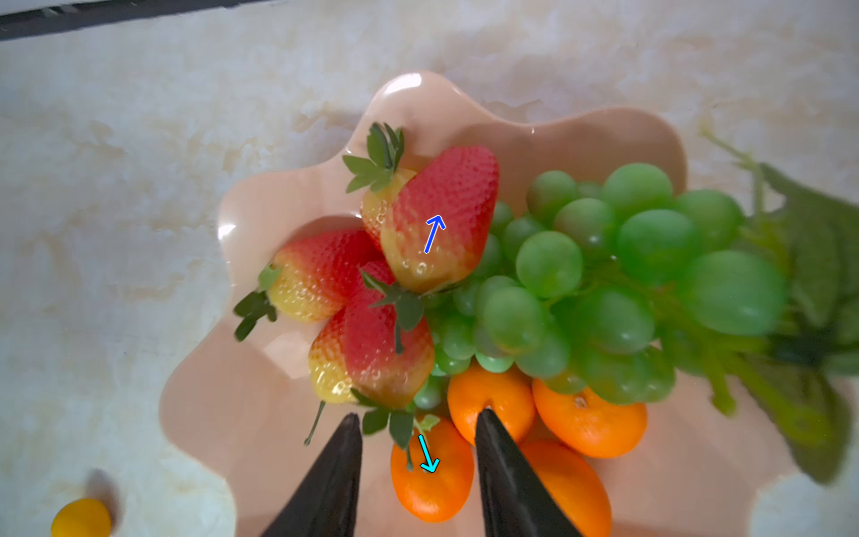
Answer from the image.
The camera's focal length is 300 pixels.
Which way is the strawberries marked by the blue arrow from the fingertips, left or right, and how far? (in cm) Right by 0.5cm.
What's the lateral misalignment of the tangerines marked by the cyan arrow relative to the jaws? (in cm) Right by 0.5cm.
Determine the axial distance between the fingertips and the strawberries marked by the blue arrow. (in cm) About 3.5cm.
